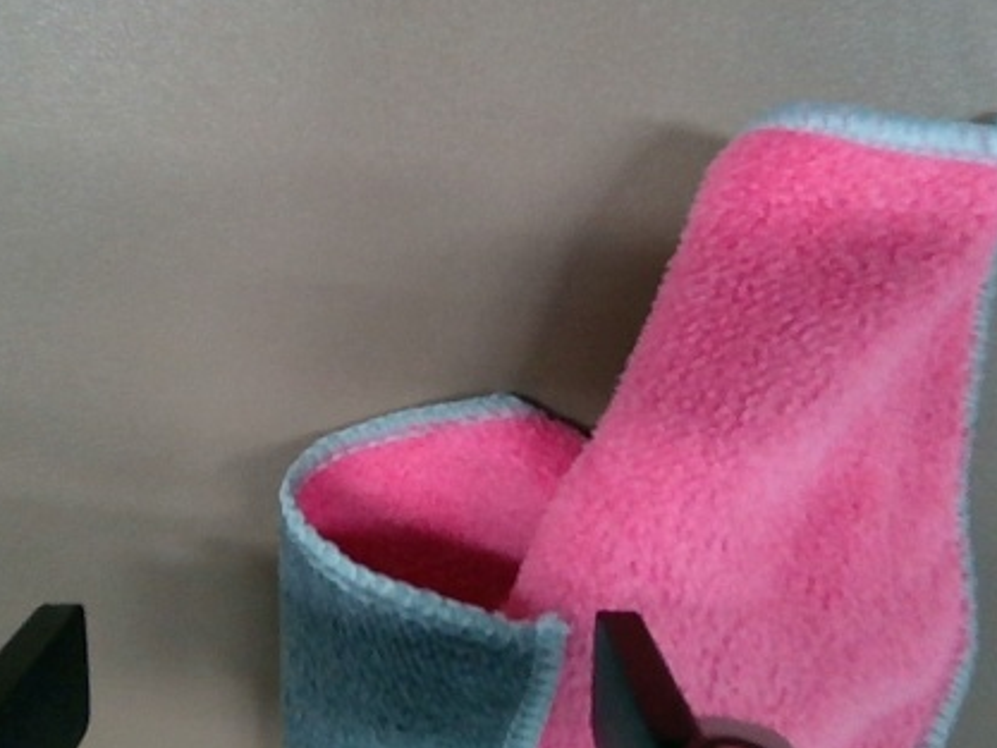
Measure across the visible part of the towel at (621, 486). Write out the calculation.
True span ~ 13.2 cm
Edge pixels: (285, 486), (964, 486)
Span in pixels = 964 - 285 = 679 px
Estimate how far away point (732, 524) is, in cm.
15.7
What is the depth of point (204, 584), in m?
0.194
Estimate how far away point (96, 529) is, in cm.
19.2
